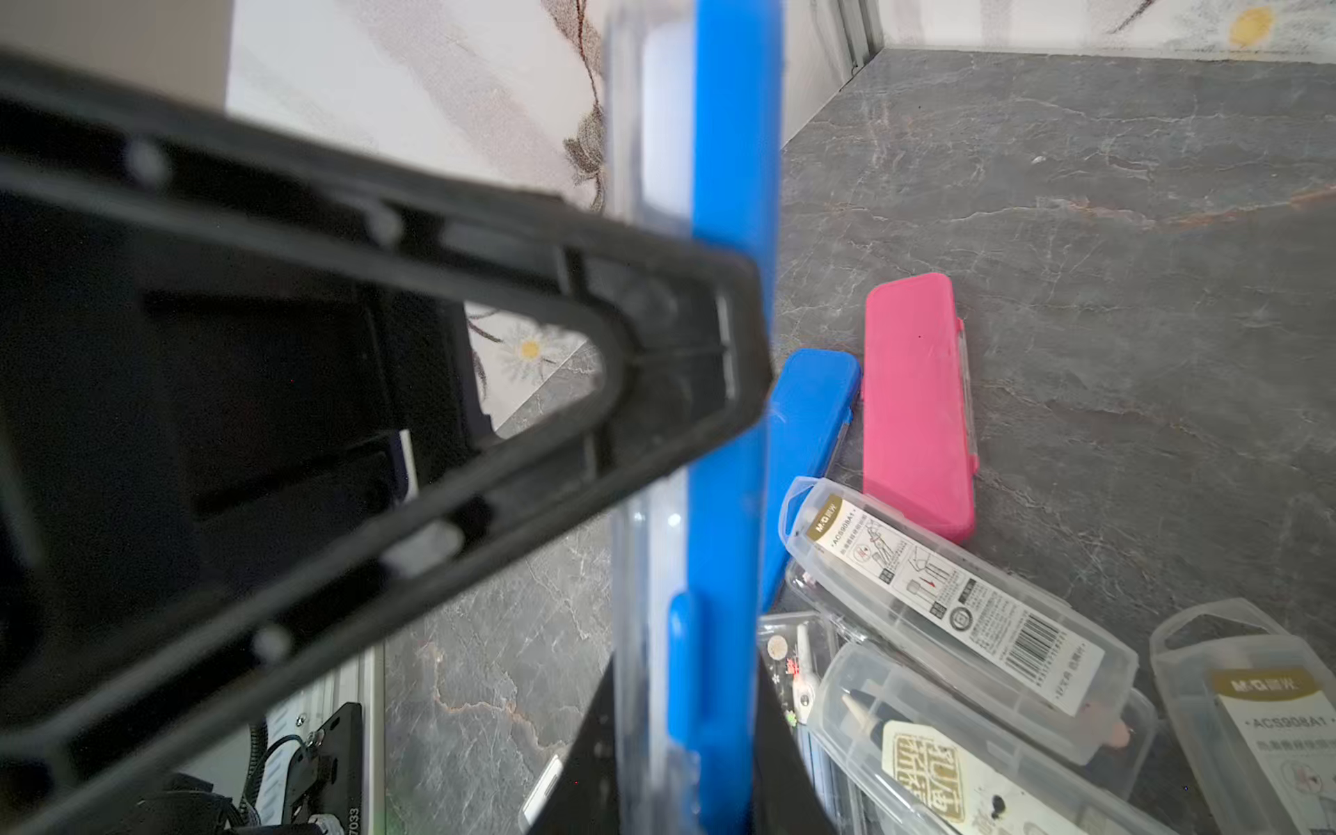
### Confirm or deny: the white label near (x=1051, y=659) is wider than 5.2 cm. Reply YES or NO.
NO.

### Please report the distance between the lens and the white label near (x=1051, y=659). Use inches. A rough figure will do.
6

